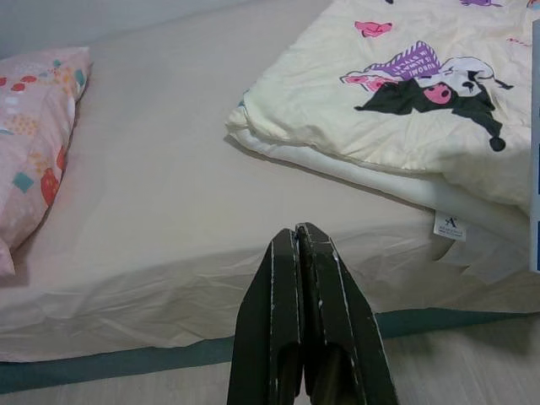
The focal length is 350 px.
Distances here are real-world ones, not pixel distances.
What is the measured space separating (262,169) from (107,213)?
265 millimetres

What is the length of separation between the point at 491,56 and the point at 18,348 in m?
0.94

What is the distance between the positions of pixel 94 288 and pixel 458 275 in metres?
0.53

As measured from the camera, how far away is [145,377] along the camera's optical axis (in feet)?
2.78

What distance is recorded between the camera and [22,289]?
52.3 centimetres

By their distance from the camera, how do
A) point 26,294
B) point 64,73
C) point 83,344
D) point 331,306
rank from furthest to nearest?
point 64,73, point 83,344, point 26,294, point 331,306

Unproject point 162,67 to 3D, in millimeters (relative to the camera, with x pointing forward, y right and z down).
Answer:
(828, -272, -332)

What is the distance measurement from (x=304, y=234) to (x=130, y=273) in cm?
46.4

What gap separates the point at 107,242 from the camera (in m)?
0.53

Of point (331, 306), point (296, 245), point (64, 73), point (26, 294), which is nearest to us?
point (331, 306)

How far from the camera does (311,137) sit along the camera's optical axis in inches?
18.89

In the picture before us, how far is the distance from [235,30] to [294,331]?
3.083 ft

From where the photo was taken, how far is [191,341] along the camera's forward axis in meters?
0.63

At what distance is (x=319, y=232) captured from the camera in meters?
0.10

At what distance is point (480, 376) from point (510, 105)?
22.61 inches

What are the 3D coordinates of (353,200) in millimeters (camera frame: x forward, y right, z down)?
(479, 106, -8)

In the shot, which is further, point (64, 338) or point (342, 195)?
point (64, 338)

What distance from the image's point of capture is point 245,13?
937 mm

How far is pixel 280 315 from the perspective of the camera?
72 mm

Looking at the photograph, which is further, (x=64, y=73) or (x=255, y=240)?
(x=64, y=73)

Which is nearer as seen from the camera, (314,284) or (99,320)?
(314,284)

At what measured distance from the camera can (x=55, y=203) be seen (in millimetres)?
614

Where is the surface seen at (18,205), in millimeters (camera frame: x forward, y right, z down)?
(528, -394, -2)
